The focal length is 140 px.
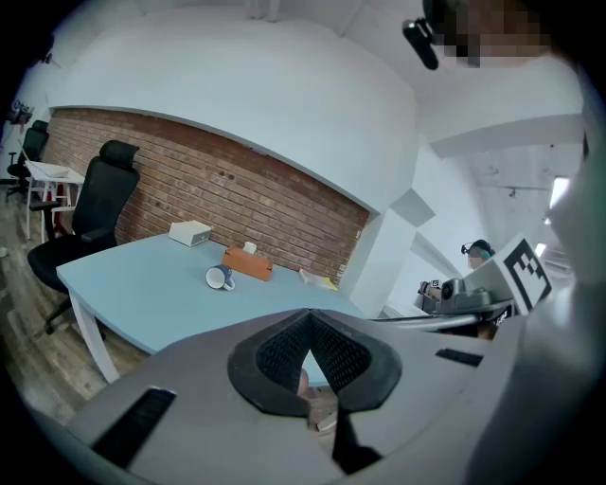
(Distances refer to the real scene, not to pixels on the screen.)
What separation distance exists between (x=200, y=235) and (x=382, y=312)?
4.824ft

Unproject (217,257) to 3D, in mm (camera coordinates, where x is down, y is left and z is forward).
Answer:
(85, 451, 664)

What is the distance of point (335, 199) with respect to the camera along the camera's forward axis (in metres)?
1.019

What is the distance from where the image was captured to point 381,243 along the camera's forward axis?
3.143ft

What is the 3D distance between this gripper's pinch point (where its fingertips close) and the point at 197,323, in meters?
0.346

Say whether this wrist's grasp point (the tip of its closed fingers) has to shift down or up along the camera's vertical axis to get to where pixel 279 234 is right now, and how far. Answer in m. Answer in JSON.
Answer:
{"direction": "up", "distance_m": 0.096}

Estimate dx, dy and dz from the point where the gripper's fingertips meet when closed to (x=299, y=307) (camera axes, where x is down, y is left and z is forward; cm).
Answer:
(22.6, 3.1, 45.5)

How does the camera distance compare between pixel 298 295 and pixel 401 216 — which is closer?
pixel 298 295

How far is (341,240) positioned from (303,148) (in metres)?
0.698

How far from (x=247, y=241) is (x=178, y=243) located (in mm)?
416

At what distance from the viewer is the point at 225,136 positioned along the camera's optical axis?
710 mm

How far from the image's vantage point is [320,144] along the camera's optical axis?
78.8 centimetres

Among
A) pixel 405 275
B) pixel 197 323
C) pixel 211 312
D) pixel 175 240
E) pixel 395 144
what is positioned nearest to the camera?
pixel 197 323

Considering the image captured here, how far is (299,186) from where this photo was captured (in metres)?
0.937

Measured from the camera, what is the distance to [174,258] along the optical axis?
0.456m

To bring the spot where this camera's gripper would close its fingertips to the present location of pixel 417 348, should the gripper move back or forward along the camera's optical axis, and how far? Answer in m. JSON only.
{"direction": "back", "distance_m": 0.069}

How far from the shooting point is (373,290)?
1006mm

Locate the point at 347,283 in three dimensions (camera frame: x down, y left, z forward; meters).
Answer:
(0.332, -0.321, 1.052)

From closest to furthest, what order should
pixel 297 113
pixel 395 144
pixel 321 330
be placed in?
1. pixel 321 330
2. pixel 297 113
3. pixel 395 144

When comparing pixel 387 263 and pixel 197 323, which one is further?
pixel 387 263

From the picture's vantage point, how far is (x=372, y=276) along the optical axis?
98.1 cm

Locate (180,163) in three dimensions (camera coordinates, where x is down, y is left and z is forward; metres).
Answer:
(-0.513, 0.827, 0.699)

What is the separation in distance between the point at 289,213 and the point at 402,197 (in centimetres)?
79.2

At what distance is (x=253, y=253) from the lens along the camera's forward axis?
2.745 ft

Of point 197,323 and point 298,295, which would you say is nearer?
point 197,323

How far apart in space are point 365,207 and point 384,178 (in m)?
0.272

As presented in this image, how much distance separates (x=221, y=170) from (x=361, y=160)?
0.932 meters
